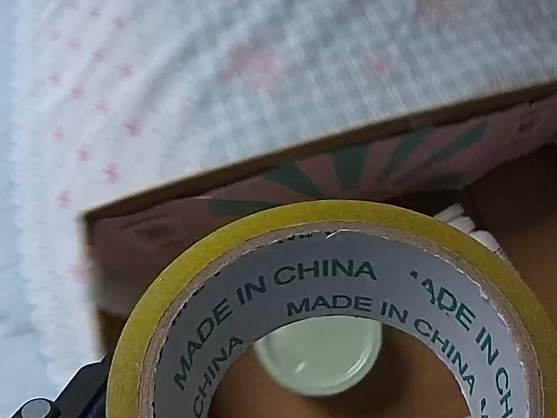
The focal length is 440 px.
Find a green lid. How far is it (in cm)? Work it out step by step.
Pixel: (319, 359)
Opposite edges: (260, 363), (380, 351)
Size in the image = √((380 - 260)² + (363 - 351)²) = 121 px
Real size ≈ 6.5 cm
Depth = focal length · real size / size in the image = 440 · 6.5 / 121 = 23.6 cm
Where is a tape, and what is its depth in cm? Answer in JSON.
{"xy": [340, 416], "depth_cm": 25.1}
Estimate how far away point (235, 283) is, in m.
0.099
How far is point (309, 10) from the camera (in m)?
0.349
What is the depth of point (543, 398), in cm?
7.8
